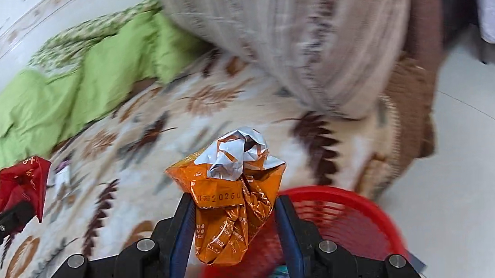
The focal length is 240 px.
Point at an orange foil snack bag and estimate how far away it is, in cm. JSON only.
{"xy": [235, 199], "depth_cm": 11.3}
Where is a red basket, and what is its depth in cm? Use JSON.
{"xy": [356, 207], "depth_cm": 23.1}
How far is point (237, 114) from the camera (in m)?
0.452
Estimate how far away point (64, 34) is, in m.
0.783
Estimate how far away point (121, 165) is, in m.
0.463
